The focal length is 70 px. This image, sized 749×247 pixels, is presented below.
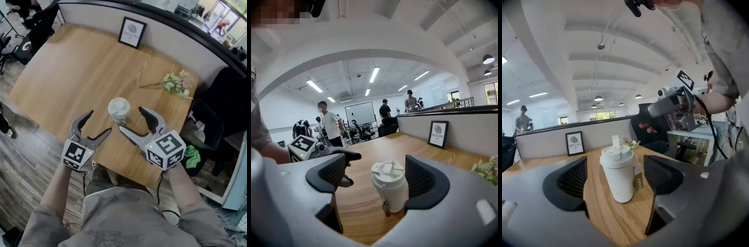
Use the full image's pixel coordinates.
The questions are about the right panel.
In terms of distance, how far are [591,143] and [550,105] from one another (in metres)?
5.545

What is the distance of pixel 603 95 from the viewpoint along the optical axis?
5.825m

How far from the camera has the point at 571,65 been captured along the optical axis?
7.547 ft

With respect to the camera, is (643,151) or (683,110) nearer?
(683,110)

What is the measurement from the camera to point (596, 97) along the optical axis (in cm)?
387.7

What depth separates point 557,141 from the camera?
0.480 m

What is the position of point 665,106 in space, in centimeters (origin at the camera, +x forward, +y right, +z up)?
(11.7, 6.8, 2.8)

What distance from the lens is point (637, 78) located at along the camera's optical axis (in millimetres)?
5000

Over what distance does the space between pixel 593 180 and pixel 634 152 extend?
346 millimetres

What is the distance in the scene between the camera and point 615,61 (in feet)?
9.487

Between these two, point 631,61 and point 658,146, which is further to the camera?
point 631,61

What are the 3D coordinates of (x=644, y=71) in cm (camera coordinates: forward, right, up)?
(415.5, 135.8, 339.5)

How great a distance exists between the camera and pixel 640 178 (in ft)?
0.585

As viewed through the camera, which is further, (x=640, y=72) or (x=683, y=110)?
(x=640, y=72)

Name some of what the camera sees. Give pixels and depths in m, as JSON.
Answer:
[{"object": "bottle", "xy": [619, 176], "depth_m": 0.149}]

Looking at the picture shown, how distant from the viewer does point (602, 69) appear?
10.920 ft

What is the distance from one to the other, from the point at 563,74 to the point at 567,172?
10.401ft

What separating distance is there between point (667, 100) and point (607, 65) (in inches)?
170.05
